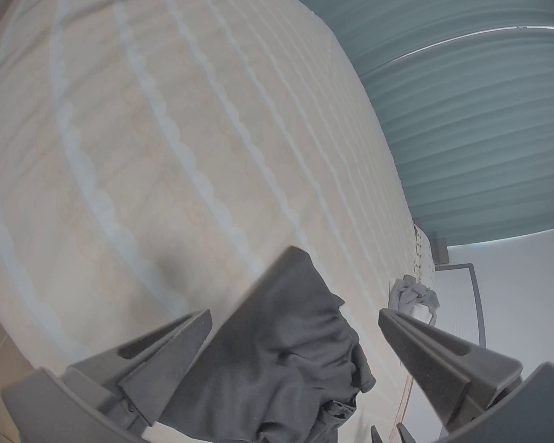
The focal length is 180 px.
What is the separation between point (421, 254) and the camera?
0.966m

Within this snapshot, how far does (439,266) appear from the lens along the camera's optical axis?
1.180 metres

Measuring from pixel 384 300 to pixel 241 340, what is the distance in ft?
1.487

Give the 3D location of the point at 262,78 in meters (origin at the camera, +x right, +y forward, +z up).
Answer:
(-0.025, 0.230, 0.212)

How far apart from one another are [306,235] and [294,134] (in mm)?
153

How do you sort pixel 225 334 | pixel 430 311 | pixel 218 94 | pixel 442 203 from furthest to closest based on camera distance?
1. pixel 442 203
2. pixel 430 311
3. pixel 218 94
4. pixel 225 334

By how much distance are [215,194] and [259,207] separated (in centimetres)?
4.8

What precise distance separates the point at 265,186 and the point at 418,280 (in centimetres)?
107.7

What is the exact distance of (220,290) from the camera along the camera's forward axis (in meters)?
0.146

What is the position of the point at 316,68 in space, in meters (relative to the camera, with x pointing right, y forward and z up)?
(0.095, 0.389, 0.408)

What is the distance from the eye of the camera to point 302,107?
11.49 inches

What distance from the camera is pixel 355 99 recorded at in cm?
62.5

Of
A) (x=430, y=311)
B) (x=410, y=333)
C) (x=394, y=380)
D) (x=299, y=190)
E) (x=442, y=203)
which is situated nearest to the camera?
(x=410, y=333)

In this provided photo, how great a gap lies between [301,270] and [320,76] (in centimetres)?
48.2

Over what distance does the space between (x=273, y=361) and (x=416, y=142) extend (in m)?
1.642

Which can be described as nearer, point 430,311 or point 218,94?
point 218,94

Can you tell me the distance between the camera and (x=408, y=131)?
1113mm

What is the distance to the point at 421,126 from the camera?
1.034 meters

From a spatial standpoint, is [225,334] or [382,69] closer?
[225,334]

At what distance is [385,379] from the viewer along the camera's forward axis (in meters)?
0.393

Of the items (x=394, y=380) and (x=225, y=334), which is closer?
(x=225, y=334)

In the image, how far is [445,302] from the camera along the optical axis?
2.930 feet

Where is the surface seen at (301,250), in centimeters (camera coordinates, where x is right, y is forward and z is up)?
(2.8, 20.8, -3.4)
